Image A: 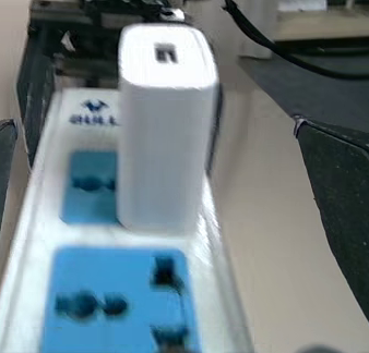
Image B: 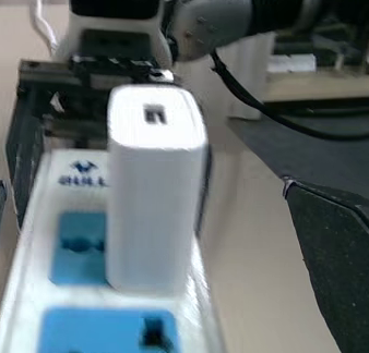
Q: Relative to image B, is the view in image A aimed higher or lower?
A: lower
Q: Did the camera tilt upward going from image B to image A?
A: no
